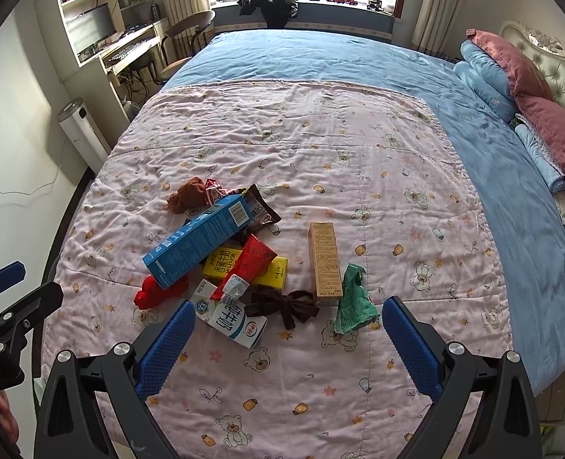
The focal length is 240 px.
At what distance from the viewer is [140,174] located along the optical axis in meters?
0.486

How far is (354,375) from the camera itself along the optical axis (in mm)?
287

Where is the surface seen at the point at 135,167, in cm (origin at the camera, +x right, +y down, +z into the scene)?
(-37.2, -15.7, 49.7)

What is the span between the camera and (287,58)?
81.8 centimetres

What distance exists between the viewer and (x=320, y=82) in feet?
2.218

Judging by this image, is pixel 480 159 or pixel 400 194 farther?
pixel 480 159

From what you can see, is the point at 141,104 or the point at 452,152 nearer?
the point at 452,152

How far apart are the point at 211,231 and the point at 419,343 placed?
0.298 metres

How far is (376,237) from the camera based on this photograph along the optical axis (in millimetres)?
396

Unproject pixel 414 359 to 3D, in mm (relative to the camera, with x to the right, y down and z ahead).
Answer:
(56, 55, 77)

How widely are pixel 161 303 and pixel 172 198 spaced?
0.195 metres

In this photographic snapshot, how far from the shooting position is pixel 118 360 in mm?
61

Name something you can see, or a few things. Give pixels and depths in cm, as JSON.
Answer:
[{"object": "white milk carton", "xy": [231, 317], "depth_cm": 30.3}, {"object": "pink bear-print quilt", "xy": [326, 138], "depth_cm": 53.0}, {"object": "yellow carton", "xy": [274, 272], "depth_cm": 32.9}, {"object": "dark snack wrapper", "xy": [259, 208], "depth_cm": 40.0}]

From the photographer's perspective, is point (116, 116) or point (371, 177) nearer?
point (371, 177)

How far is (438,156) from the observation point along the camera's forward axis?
1.662 ft

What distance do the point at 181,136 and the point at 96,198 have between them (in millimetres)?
274

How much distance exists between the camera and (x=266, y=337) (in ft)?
1.050

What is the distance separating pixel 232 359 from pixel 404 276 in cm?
30.7
